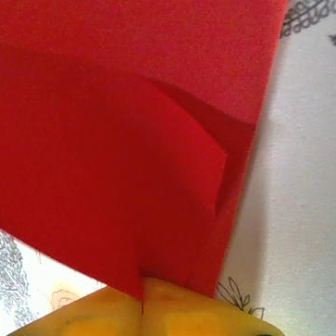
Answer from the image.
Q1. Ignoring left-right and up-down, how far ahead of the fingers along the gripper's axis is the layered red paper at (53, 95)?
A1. 1.5 centimetres

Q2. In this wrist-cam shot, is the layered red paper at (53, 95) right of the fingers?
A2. nope

